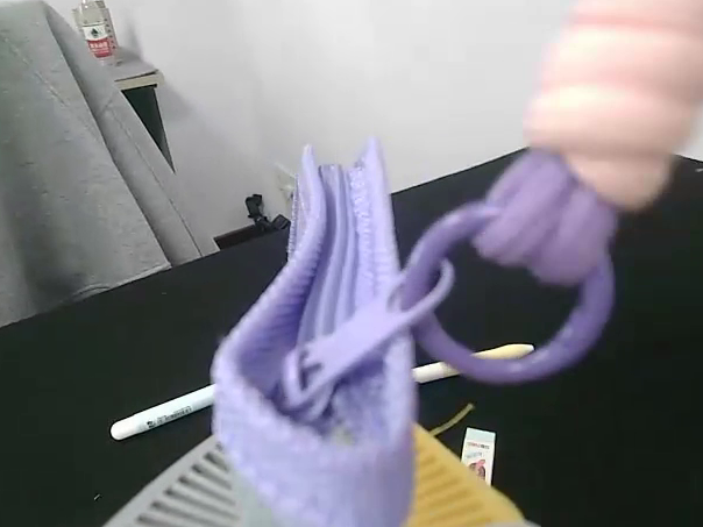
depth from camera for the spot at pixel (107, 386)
36.9 cm.
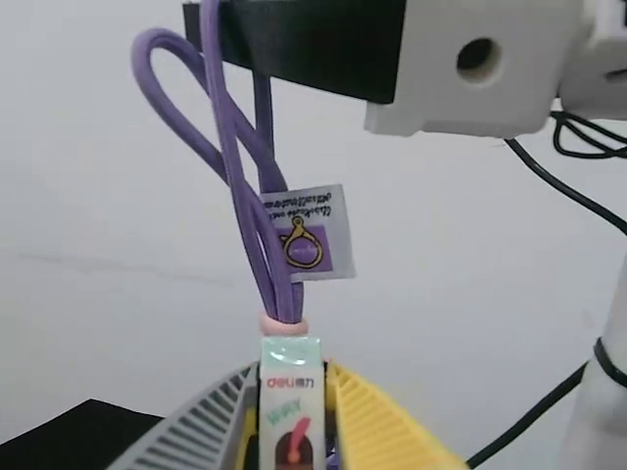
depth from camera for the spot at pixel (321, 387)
13.9 cm.
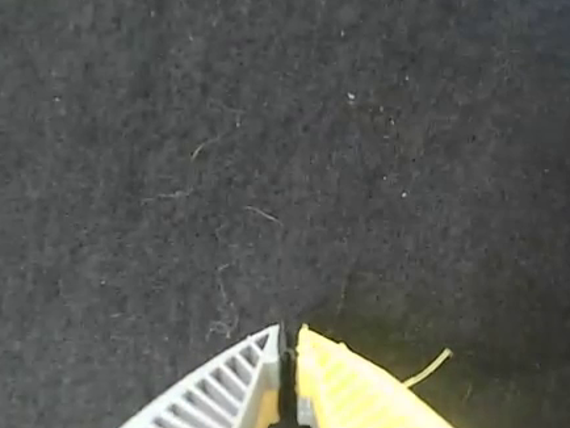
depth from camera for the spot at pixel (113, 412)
14.8 cm.
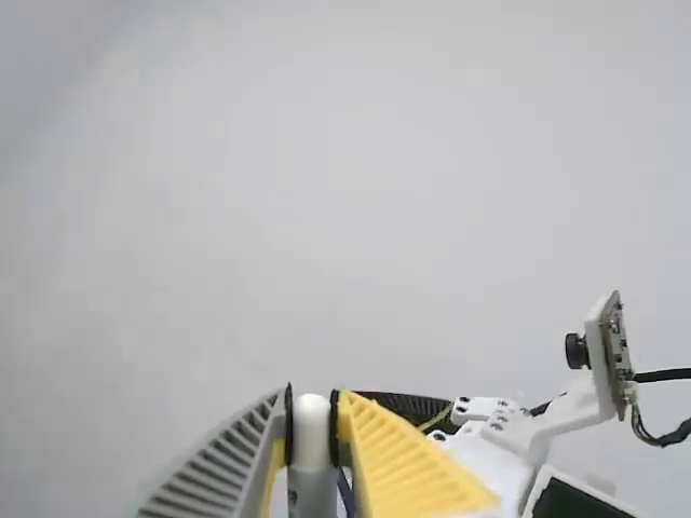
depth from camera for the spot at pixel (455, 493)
8.4 cm.
